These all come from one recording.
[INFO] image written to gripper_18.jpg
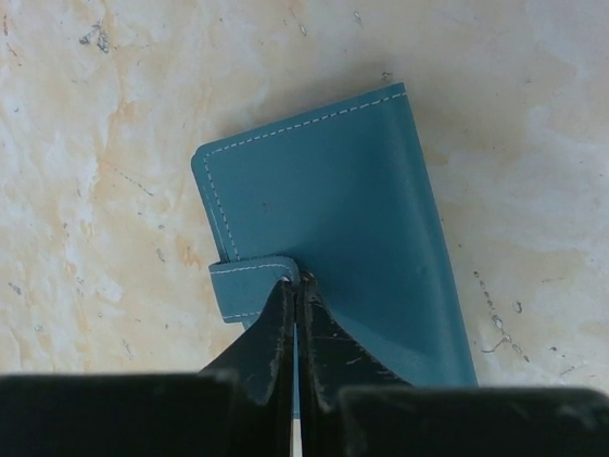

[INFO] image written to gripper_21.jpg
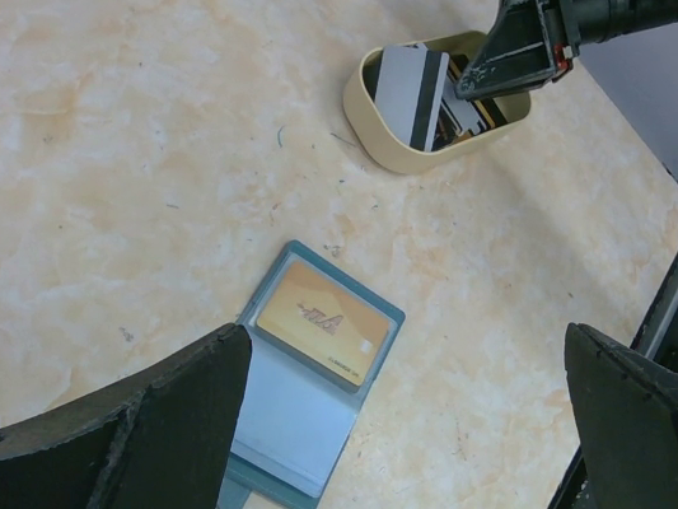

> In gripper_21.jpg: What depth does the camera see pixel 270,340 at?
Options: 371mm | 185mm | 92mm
371mm
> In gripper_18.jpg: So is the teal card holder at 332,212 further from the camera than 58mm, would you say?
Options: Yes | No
Yes
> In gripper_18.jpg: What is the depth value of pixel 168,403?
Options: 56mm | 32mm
32mm
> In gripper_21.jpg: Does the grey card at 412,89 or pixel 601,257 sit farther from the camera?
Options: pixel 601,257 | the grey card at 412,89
pixel 601,257
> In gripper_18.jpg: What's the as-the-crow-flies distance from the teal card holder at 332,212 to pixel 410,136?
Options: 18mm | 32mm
32mm
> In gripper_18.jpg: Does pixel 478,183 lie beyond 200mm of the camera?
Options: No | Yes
No
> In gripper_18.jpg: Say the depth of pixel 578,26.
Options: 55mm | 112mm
112mm
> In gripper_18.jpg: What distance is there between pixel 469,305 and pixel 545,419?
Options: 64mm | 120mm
120mm
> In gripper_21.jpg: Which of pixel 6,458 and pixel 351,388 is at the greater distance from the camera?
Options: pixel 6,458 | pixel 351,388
pixel 351,388
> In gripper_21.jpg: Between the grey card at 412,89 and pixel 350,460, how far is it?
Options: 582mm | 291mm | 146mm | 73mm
291mm
